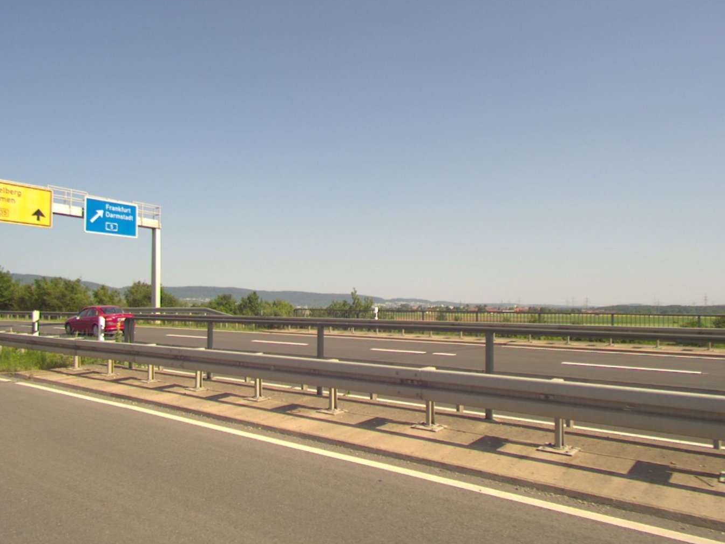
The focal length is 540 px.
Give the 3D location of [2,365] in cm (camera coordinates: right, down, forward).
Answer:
(-752, 190, 1076)

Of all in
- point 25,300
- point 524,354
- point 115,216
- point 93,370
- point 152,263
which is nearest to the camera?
point 93,370

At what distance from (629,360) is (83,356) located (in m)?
13.6

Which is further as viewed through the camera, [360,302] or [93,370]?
[360,302]

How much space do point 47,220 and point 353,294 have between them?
18.1m

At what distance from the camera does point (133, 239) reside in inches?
1333

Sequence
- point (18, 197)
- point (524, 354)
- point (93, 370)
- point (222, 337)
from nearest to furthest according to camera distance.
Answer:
point (93, 370)
point (524, 354)
point (222, 337)
point (18, 197)

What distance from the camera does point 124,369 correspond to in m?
10.4

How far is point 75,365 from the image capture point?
1028 cm

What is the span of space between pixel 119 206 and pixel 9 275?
36.9m

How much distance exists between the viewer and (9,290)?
58713mm

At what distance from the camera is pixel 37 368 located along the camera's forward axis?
10.4m

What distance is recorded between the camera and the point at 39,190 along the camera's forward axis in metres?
29.2

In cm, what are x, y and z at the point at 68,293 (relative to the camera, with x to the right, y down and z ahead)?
(-2793, 198, 4947)

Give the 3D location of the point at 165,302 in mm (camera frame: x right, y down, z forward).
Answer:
(-15079, 2260, 40285)

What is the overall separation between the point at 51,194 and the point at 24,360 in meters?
22.9

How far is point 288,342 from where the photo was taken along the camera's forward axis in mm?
21519

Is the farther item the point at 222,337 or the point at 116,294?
the point at 116,294

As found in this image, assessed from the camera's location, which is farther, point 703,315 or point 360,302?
point 360,302

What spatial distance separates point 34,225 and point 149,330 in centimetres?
1147

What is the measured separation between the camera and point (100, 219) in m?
32.1

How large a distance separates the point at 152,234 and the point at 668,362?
102 ft

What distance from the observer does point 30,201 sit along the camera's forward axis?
28728mm
